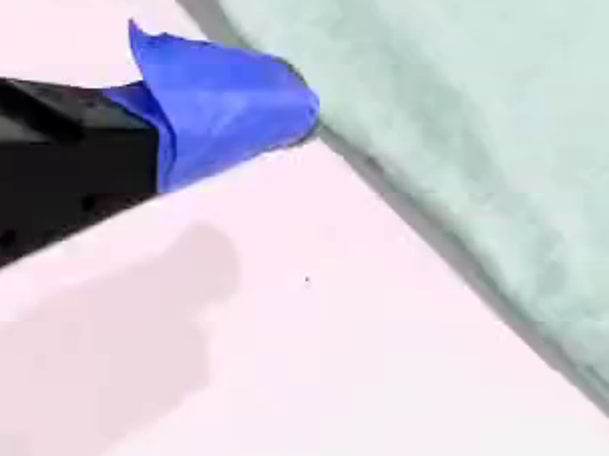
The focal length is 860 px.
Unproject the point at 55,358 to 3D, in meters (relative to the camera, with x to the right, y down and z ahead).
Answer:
(-0.040, 0.022, 0.153)

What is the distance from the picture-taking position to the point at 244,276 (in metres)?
0.16

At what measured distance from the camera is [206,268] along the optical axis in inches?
6.37

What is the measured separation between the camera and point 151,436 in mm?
146

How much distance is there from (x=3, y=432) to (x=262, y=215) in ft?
0.18

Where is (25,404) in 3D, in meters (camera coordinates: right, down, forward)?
(-0.043, 0.029, 0.149)

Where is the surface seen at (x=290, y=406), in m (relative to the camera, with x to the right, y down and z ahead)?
(-0.002, 0.031, 0.149)

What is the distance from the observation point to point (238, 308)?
0.519 feet

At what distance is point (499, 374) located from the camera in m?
0.15

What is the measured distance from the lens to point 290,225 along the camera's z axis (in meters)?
0.17

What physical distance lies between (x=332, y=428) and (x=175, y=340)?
3.1cm

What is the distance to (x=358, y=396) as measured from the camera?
150mm

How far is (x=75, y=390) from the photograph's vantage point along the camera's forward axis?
15.0 centimetres

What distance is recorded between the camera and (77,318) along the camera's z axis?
0.16m
